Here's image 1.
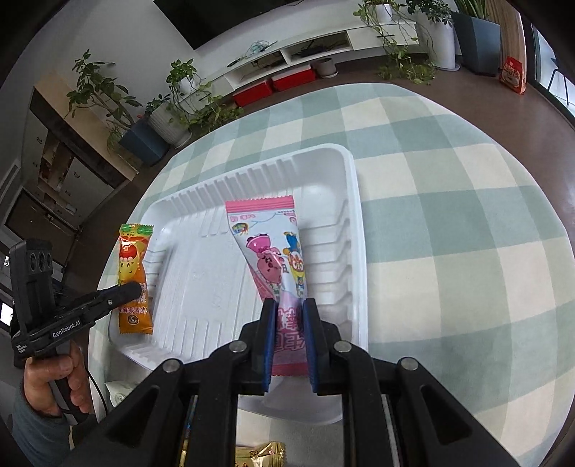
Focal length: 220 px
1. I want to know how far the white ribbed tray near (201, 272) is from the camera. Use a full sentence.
The camera sees the white ribbed tray near (201, 272) at a depth of 20.2 cm.
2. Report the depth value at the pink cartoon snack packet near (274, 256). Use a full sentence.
Measured from the camera, the pink cartoon snack packet near (274, 256) is 11.0 cm away.
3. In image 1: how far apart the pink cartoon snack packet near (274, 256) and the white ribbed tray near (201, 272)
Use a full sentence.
Going straight from the pink cartoon snack packet near (274, 256) to the white ribbed tray near (201, 272) covers 12.2 cm.
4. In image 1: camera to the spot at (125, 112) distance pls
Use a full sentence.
The z-distance from the camera to the spot at (125, 112) is 147.5 cm.
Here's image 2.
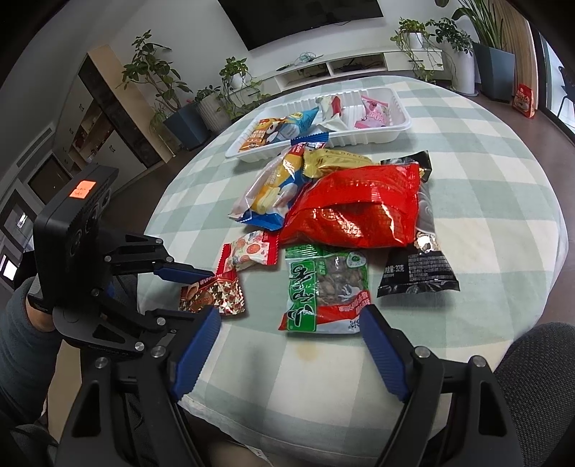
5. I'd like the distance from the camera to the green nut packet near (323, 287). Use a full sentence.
The distance from the camera to the green nut packet near (323, 287) is 14.4 cm.
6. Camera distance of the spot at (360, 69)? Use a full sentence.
Looking through the camera, the spot at (360, 69) is about 138.0 cm away.
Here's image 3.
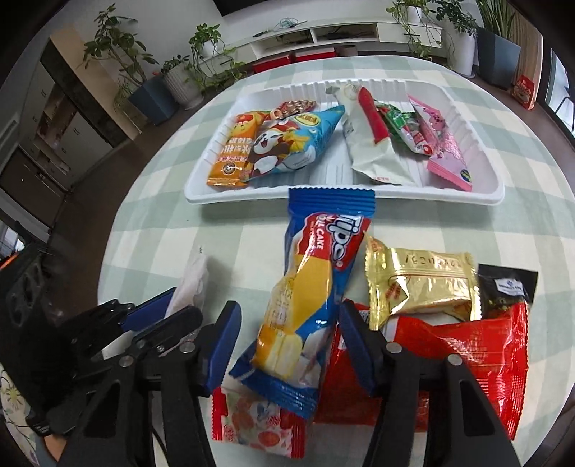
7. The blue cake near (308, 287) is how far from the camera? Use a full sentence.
The distance between the lens and the blue cake near (308, 287) is 11.2 cm.
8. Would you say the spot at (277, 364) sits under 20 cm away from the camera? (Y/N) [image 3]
Y
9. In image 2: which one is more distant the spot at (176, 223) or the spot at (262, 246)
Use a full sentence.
In terms of distance to the camera, between the spot at (176, 223) and the spot at (262, 246) the larger belongs to the spot at (176, 223).
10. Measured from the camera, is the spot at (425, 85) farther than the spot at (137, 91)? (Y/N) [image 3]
N
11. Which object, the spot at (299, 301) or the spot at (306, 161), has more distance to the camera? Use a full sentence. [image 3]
Of the spot at (299, 301) and the spot at (306, 161), the camera is farther from the spot at (306, 161).
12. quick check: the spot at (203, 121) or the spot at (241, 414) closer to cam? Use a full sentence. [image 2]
Of the spot at (203, 121) and the spot at (241, 414), the lower depth value goes to the spot at (241, 414).
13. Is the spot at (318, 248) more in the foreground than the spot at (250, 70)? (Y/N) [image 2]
Y
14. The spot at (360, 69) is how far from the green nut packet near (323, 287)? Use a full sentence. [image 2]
The distance from the green nut packet near (323, 287) to the spot at (360, 69) is 212.0 cm.
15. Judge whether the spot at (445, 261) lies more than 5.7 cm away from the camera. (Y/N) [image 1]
Y
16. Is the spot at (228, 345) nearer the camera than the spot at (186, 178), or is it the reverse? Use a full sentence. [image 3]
Between the spot at (228, 345) and the spot at (186, 178), the one closer to the camera is the spot at (228, 345).
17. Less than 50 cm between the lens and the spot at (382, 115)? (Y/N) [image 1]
Y
